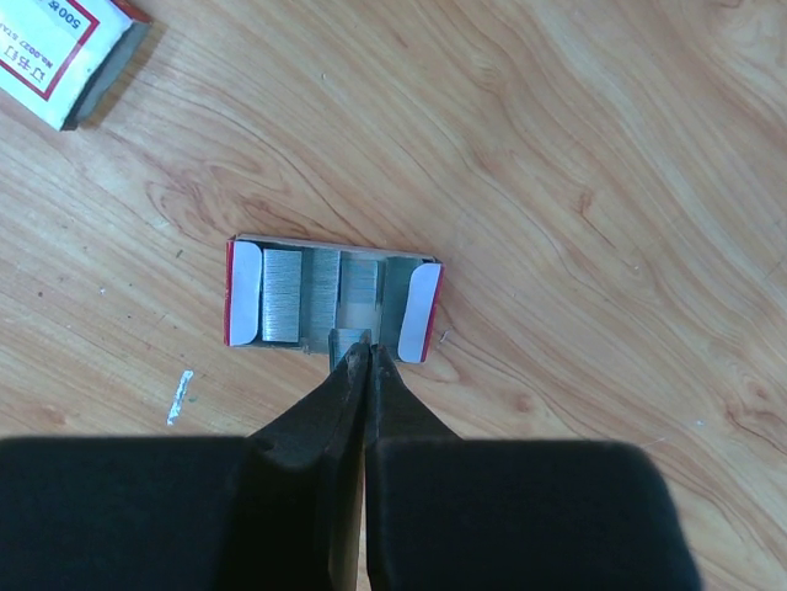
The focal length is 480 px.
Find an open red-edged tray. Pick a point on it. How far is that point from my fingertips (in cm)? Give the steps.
Where the fingertips would meet: pixel (369, 355), depth ≈ 14.9 cm
Open red-edged tray: pixel (242, 297), depth ≈ 16.0 cm
Forward = object depth - fingertip depth = 16.0 - 14.9 = 1.1 cm
Right of the fingertips ≈ -4.3 cm
Down from the fingertips ≈ -1.8 cm
Total distance = √(forward² + right² + down²) = √(1.1² + (-4.3)² + (-1.8)²) = 4.8 cm
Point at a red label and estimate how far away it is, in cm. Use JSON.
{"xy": [55, 56], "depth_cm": 12.6}
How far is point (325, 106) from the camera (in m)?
0.15
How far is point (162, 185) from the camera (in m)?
0.15
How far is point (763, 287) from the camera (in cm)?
18.7
